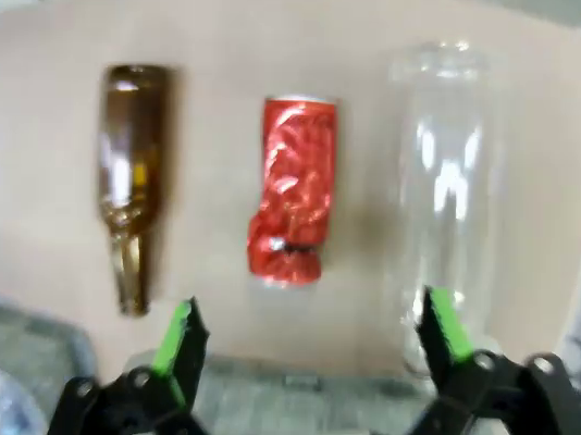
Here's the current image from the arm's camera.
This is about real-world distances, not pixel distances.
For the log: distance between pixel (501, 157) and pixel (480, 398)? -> about 240 millimeters
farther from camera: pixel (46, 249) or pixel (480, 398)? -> pixel (46, 249)
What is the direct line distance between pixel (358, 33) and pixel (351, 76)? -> about 35 millimeters
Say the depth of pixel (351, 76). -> about 280 millimeters
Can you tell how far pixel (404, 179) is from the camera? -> about 288 millimeters
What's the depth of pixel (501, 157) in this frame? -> about 276 millimeters
